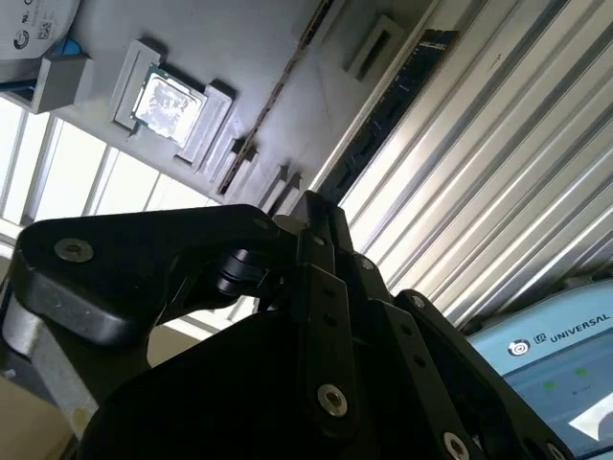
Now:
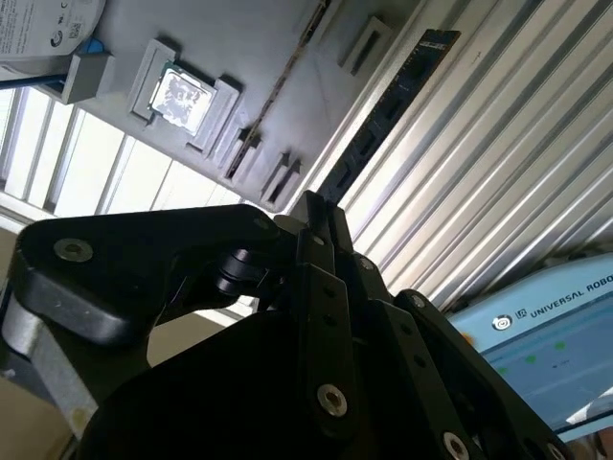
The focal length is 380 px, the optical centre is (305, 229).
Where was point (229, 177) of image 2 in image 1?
[221, 193]
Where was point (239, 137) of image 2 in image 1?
[233, 149]
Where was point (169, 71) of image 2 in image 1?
[153, 76]
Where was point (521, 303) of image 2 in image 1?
[540, 327]
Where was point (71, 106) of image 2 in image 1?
[47, 115]
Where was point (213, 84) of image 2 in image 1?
[202, 91]
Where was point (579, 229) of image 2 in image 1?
[603, 247]
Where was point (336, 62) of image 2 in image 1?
[341, 66]
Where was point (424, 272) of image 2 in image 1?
[437, 289]
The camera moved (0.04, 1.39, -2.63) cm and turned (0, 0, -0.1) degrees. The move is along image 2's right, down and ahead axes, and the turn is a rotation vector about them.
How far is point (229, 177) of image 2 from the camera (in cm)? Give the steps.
Match in image 1: (221, 193)
Lens distortion: small
With the camera's turn undone = (221, 193) rotated by (0, 0, 0.1) degrees = (221, 193)
Disparity in y = 193 - 177 = 16 px
Pixels from centre = 193 - 229 = -36 px
Depth = (focal length × move down - pixels from centre × move ahead) / disparity = (380 × 1.39 - (-36) × (-2.63)) / 16 = (528.2 - 94.68) / 16 = 433.52 / 16 = 27.1 cm
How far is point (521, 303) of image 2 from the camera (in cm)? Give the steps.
Match in image 1: (540, 327)
Lens distortion: small
With the camera's turn undone = (540, 327) rotated by (0, 0, 0.1) degrees = (540, 327)
Disparity in y = 327 - 303 = 24 px
Pixels from centre = 327 - 229 = 98 px
Depth = (focal length × move down - pixels from centre × move ahead) / disparity = (380 × 1.39 - 98 × (-2.63)) / 24 = (528.2 - (-257.74)) / 24 = 785.94 / 24 = 32.7 cm
